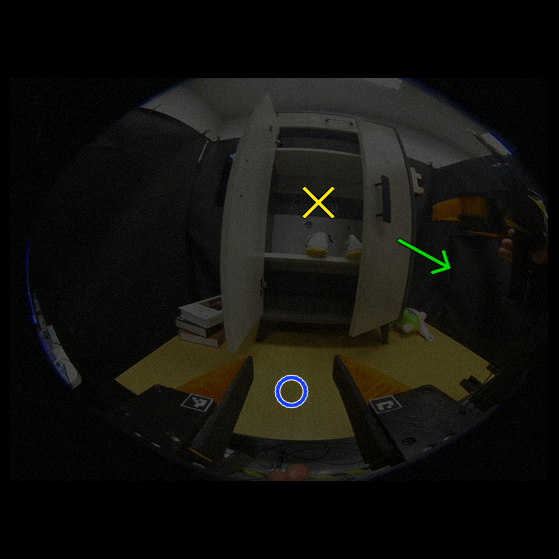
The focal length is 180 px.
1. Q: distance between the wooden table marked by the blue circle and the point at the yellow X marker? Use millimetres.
814 mm
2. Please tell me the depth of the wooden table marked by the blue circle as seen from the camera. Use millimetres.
358 mm
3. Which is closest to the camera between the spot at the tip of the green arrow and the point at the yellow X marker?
The point at the yellow X marker
